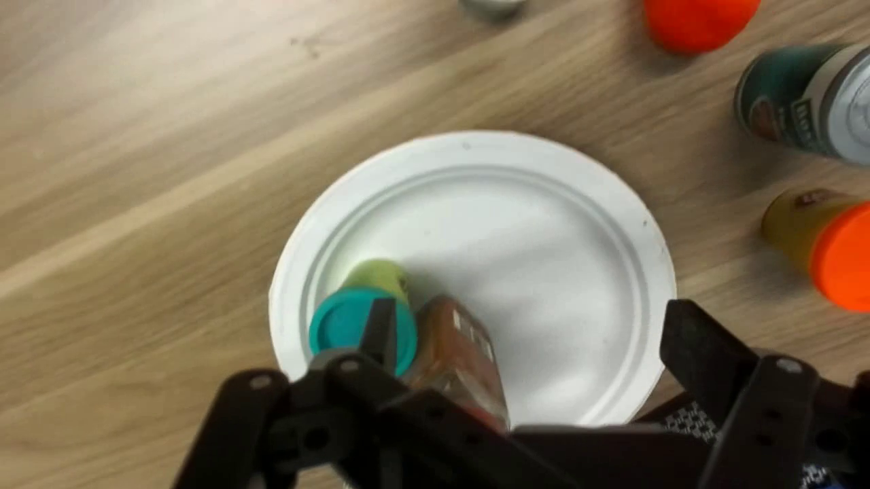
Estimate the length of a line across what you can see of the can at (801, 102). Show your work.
True size ~ 4.5 cm
Edge pixels: (801, 45), (801, 150)
Size in the image = 150 - 45 = 105 px
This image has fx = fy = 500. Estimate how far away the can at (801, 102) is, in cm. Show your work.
Distance = focal length * true size / size in the image = 500 * 4.5 / 105 = 21.4 cm
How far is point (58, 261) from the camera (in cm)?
28.4
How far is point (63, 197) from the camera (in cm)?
27.0
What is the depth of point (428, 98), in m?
0.247
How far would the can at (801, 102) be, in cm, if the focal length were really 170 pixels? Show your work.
Distance = focal length * true size / size in the image = 170 * 4.5 / 105 = 7.3 cm
